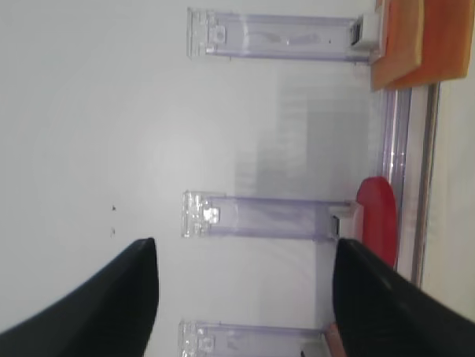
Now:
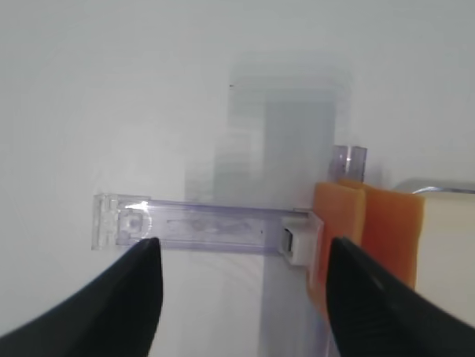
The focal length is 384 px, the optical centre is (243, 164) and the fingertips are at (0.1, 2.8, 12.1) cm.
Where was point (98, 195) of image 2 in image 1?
[190, 9]
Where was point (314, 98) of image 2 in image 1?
out of view
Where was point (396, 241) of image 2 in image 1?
out of view
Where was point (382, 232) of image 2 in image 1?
out of view
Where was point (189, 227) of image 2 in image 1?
[265, 39]
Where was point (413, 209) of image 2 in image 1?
out of view
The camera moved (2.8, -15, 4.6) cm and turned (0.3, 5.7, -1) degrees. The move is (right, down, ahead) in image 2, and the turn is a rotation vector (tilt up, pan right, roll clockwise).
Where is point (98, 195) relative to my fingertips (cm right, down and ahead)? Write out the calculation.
Match in image 1: (190, 9)
Lens distortion: small
With the camera's turn undone = (190, 9) rotated by (-0.3, -5.7, 1) degrees = (153, 7)
Shift in y = 7 - 195 = -188 px
Pixels from centre = 7 - 164 = -157 px
Depth = (focal length * move down - pixels from centre * move ahead) / shift = (384 * (-15) - (-157) * 4.6) / (-188) = (-5760 - (-722.2)) / (-188) = -5037.8 / (-188) = 26.8 cm
Right of the camera = (x - centre x) * depth / focal length = (98 - 243) * 26.8 / 384 = -10.1 cm
Down from the camera = (y - centre y) * depth / focal length = (195 - 164) * 26.8 / 384 = 2.2 cm
Offset = (right, down, depth) - fingertips = (-10.1, 2.2, 26.8) - (0.1, 2.8, 12.1) = (-10.2, -0.6, 14.7) cm
Is that point where the fingertips would close? no
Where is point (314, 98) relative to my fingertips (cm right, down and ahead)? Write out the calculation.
Match in image 1: out of view, so can't triangulate
Depth by eye ~ 27.6 cm
Right of the camera = (x - centre x) * depth / focal length = (314 - 243) * 27.6 / 384 = 5.1 cm
Down from the camera = (y - centre y) * depth / focal length = (98 - 164) * 27.6 / 384 = -4.7 cm
Offset = (right, down, depth) - fingertips = (5.1, -4.7, 27.6) - (0.1, 2.8, 12.1) = (5.0, -7.5, 15.5) cm
Is that point where the fingertips would close? no
